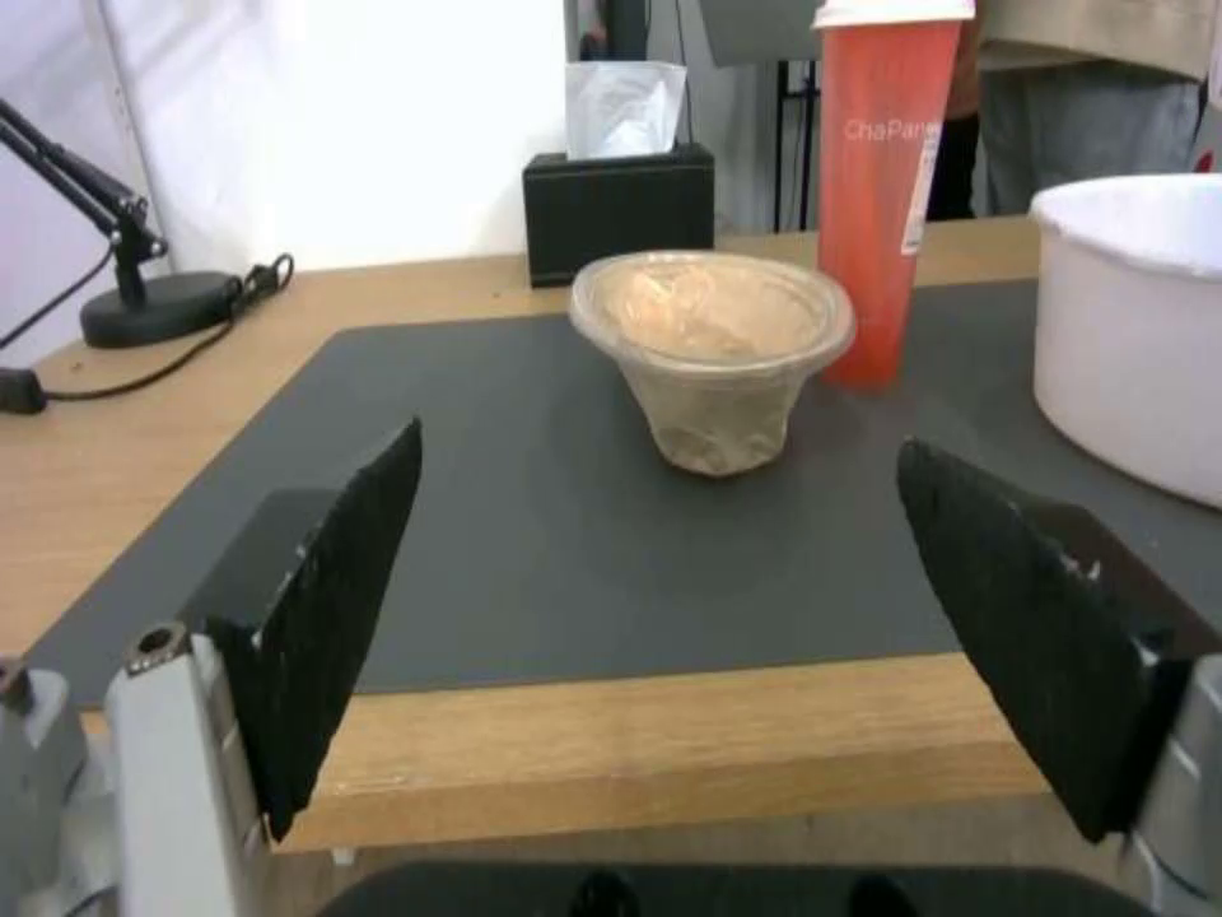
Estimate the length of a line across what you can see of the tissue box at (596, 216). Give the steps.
Real size ~ 19.2 cm
Opposite edges: (527, 221), (713, 208)
Size in the image = sqrt((713 - 527)**2 + (221 - 208)**2) = 186 px
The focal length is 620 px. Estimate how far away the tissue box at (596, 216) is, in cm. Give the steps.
Distance from the camera = focal length * real size / size in the image = 620 * 19.2 / 186 = 64.0 cm
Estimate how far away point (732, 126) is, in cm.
247.1
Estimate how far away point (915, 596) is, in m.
0.262
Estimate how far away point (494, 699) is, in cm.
23.7
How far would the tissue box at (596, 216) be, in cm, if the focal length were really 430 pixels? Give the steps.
Distance from the camera = focal length * real size / size in the image = 430 * 19.2 / 186 = 44.4 cm
